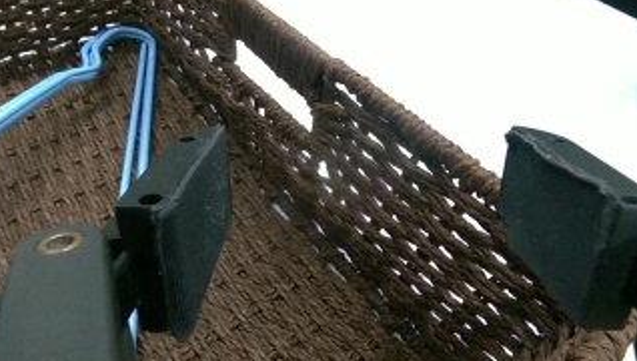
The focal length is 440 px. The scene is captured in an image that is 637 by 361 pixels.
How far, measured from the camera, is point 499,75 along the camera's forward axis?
0.415m

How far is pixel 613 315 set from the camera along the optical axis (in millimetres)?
82

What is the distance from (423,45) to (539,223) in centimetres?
37.2

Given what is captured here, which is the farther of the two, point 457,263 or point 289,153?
point 289,153

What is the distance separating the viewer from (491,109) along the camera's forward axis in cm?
37.8

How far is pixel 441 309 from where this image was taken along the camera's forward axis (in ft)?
0.631

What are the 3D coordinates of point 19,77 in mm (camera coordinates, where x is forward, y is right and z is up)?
(324, -215, 74)

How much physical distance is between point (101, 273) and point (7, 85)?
1.052ft

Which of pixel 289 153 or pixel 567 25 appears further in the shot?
pixel 567 25

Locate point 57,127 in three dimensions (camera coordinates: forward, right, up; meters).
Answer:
(0.297, -0.173, 0.035)

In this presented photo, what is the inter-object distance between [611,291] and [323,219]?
0.561 ft

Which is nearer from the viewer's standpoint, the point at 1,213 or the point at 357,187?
the point at 357,187

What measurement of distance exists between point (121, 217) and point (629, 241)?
0.092 m

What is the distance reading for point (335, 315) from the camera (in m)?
0.232

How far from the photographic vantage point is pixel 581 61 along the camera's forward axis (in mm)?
453

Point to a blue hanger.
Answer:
(135, 105)

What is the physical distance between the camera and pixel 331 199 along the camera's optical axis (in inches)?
8.91

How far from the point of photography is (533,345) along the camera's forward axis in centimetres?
15.6
